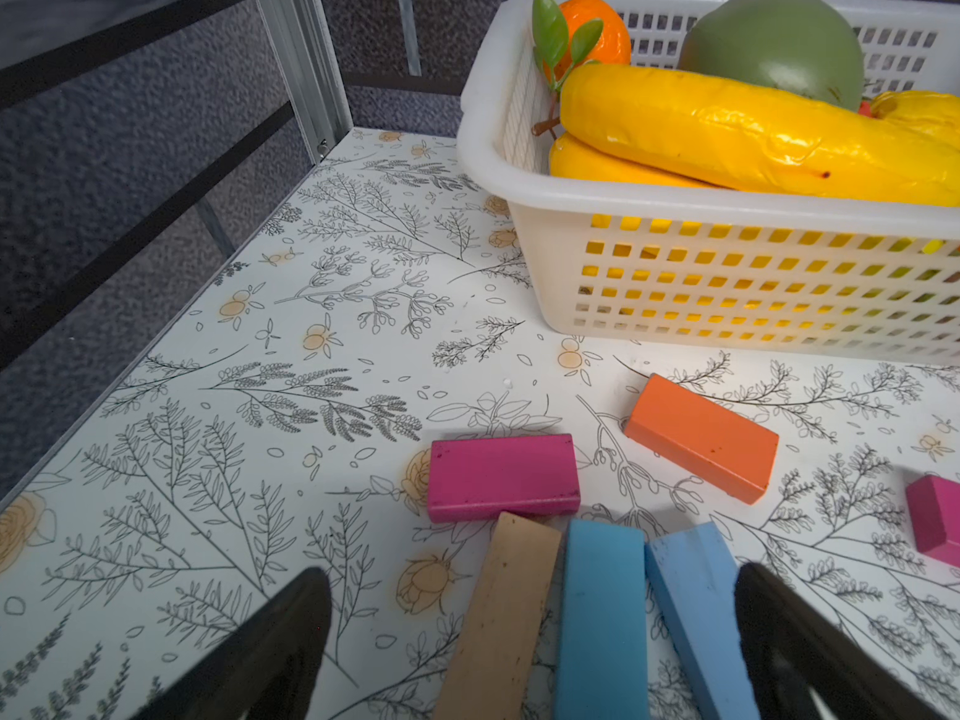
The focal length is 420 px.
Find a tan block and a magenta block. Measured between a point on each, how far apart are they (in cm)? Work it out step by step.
Tan block: at (506, 615), depth: about 13.8 cm
Magenta block: at (500, 476), depth: about 16.7 cm
Offset in the image plane: about 3.5 cm
Depth offset = 16.7 - 13.8 = 2.9 cm
Total distance = sqrt(offset in the image plane^2 + depth offset^2) = sqrt(3.5^2 + 2.9^2) = 4.5 cm
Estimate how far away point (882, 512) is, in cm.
17.8
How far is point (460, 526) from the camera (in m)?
0.169
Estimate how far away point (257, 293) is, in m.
0.246
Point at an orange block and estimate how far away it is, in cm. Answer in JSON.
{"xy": [703, 437], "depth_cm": 17.9}
